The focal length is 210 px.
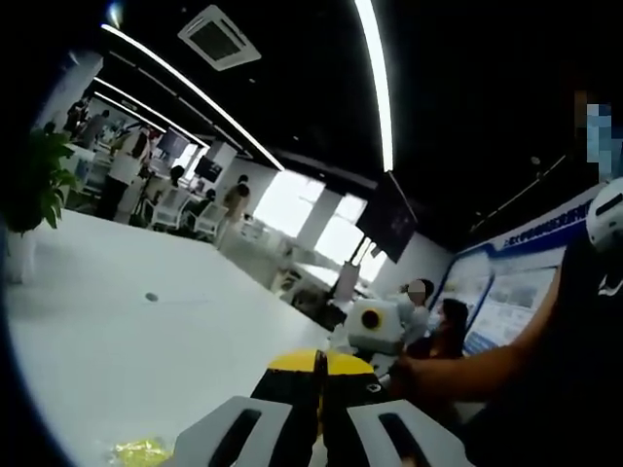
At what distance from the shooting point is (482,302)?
1922 mm

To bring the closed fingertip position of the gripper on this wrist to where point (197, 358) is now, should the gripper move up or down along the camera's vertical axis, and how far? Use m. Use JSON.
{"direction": "down", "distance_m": 0.186}

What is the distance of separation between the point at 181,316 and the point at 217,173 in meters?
3.625

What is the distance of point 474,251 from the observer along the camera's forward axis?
298.5cm

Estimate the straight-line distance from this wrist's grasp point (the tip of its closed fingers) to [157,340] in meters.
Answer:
0.438

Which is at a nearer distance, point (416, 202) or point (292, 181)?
point (416, 202)

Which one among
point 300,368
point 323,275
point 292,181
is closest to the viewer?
point 300,368

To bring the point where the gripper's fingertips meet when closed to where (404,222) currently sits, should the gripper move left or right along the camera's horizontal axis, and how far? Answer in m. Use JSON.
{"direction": "right", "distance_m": 0.524}

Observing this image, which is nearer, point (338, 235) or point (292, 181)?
point (338, 235)

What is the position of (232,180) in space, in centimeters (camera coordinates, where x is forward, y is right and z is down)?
(580.6, -285.0, -233.8)

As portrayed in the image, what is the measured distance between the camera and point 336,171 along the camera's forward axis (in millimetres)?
4277

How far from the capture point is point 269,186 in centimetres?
552.7

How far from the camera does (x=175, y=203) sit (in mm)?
2161

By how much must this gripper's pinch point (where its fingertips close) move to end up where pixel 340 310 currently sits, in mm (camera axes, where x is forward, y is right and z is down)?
(927, 97, 246)

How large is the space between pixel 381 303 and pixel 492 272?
2.792 m

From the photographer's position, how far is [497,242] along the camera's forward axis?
217.2 centimetres

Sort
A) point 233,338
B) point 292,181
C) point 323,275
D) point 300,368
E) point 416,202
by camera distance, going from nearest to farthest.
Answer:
point 300,368 < point 233,338 < point 323,275 < point 416,202 < point 292,181

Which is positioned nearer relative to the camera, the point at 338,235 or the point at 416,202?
the point at 416,202

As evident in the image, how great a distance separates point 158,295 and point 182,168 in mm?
2483

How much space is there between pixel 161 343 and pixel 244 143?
605.1cm

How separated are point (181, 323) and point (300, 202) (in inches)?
199.78

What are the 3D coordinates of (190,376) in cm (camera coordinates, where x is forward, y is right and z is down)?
(30.1, -26.8, 24.7)

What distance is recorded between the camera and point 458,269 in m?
3.472

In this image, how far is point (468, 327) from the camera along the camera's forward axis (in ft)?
6.281

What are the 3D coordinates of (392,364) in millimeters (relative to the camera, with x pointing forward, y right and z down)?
(208, 83, 130)

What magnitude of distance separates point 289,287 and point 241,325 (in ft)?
6.166

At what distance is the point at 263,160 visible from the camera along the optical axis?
5.577 meters
